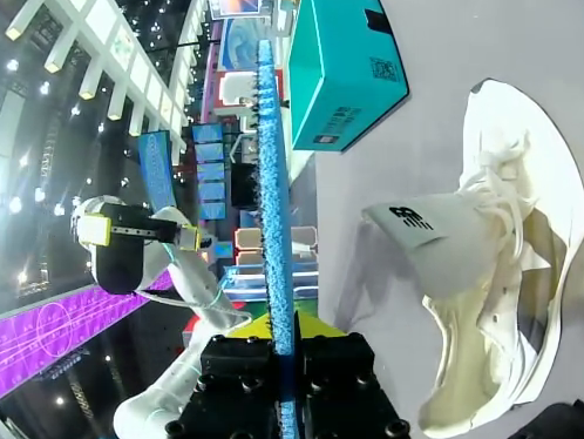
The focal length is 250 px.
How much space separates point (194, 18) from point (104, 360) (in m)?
11.486

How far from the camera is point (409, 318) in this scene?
346 millimetres

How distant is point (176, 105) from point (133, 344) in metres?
8.046

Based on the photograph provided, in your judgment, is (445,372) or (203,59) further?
(203,59)

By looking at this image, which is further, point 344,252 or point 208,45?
point 208,45

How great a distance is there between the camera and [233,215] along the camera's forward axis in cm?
761.0

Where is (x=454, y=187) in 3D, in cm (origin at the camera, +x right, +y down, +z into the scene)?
(19.8, -3.9, 25.4)

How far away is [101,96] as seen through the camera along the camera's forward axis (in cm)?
457.8

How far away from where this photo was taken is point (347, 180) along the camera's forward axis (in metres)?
0.644

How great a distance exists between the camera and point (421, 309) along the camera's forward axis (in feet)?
1.044

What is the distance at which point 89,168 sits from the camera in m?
4.719

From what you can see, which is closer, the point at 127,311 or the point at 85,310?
the point at 85,310

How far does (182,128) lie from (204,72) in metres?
2.208

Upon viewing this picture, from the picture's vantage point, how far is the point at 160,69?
6.544m

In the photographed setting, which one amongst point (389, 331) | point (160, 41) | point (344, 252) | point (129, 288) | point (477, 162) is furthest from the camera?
point (160, 41)

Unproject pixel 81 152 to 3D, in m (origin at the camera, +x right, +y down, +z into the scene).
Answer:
(-5.175, -1.689, 4.331)

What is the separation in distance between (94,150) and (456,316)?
23.830 ft

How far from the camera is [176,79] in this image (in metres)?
6.960

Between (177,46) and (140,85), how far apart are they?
1926mm

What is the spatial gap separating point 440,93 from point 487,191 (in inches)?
8.17

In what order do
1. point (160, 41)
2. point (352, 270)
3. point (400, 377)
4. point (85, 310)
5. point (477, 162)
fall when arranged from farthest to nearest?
point (160, 41) → point (85, 310) → point (352, 270) → point (400, 377) → point (477, 162)

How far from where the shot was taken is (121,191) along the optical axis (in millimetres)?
6125

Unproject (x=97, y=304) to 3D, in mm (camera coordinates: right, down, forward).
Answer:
(-5588, 2451, 5251)
